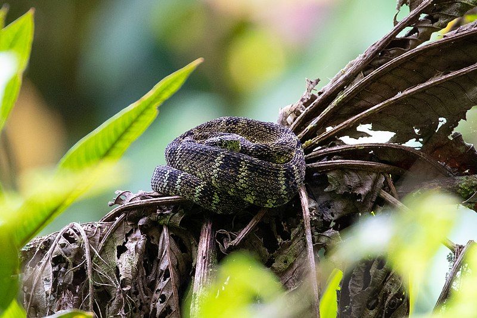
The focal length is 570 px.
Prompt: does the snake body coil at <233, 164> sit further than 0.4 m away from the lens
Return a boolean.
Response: true

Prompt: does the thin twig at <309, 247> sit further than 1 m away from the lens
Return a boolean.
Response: false

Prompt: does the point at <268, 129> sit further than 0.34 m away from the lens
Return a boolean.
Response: true

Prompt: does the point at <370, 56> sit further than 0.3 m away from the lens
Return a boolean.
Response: true

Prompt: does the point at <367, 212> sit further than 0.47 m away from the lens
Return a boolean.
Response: true

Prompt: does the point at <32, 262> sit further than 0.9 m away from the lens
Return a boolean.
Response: false

